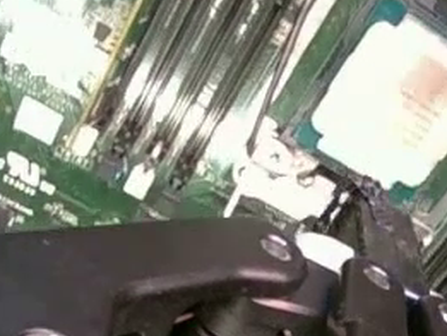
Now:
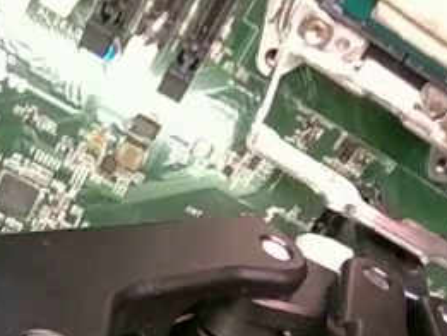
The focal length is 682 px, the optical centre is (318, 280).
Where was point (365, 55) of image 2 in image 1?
[315, 173]
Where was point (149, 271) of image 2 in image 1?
on the gripper
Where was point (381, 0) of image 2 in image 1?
[323, 136]
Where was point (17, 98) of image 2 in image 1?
[47, 199]
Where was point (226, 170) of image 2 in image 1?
hidden
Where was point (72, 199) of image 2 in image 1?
hidden
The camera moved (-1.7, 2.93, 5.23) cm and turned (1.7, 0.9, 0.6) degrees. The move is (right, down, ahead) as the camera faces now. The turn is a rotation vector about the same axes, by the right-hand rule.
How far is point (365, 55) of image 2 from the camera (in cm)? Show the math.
In image 1: (315, 173)
Lens distortion: small
Corrected for the turn = (315, 173) rotated by (-1.7, -0.9, -0.6) degrees = (303, 194)
Parallax in y = 194 − 55 = 139 px
Pixels from centre = 194 − 280 = -86 px
Depth = (focal length × move down − pixels from centre × move ahead) / parallax = (682 × 2.93 − (-86) × 5.23) / 139 = (1998.26 − (-449.78)) / 139 = 2448.04 / 139 = 17.6 cm
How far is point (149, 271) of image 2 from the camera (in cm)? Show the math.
In image 1: it moves with the camera, so can't triangulate
Estimated depth ≈ 9.6 cm
